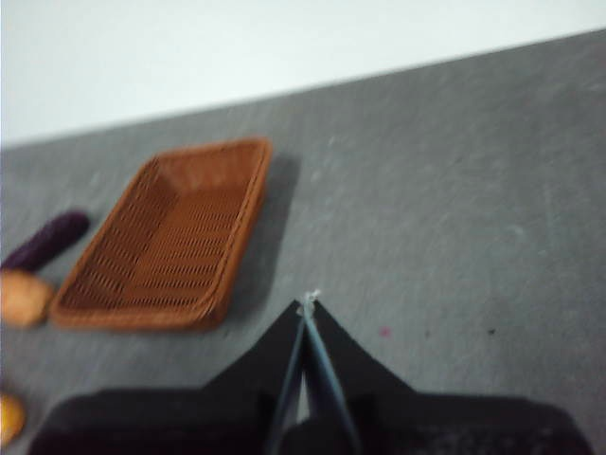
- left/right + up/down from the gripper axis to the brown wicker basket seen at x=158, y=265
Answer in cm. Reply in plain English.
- To line the gripper up with the brown wicker basket seen at x=158, y=265 in its own frame, it should move 18.4 cm left and 16.1 cm down.
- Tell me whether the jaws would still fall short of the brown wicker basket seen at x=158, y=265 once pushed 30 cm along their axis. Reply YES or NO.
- YES
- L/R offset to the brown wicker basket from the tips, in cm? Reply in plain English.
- I need to move sideways to line up with the brown wicker basket, and the move is 18.4 cm left.
